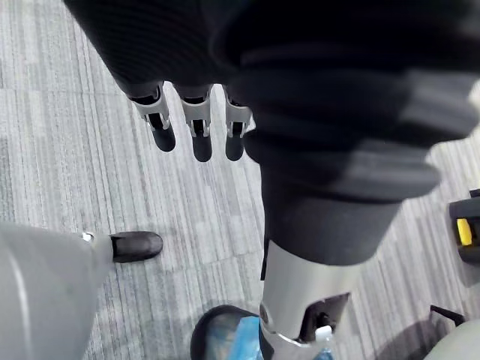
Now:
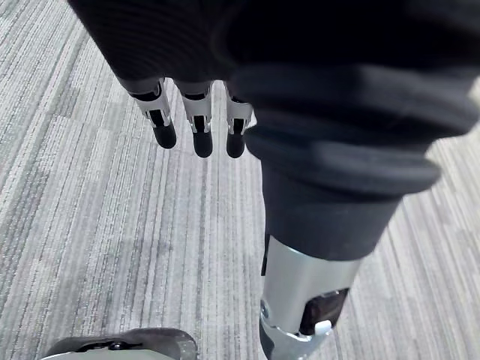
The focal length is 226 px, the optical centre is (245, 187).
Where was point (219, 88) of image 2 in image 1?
hidden
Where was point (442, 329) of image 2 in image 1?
hidden
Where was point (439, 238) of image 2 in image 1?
hidden
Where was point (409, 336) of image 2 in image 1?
hidden
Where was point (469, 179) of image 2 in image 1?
hidden
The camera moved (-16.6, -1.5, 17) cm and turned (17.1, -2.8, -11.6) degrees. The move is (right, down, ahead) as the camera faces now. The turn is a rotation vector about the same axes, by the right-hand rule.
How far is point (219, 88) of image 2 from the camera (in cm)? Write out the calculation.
Match in image 1: hidden, so can't triangulate
Depth by eye ~ 56.0 cm
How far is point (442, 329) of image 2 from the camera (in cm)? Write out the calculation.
Match in image 1: hidden, so can't triangulate
Depth by eye ~ 57.5 cm
